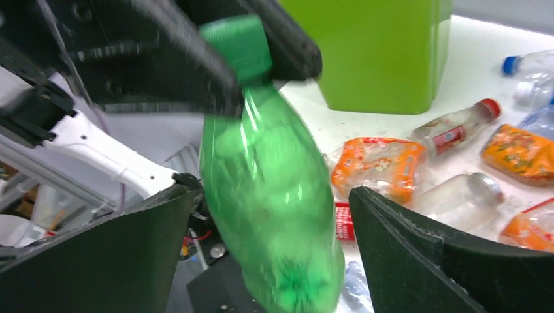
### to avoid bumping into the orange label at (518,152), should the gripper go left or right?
left

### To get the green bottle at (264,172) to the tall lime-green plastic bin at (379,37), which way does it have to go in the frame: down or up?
up

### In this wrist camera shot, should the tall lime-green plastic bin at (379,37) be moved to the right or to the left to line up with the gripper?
left

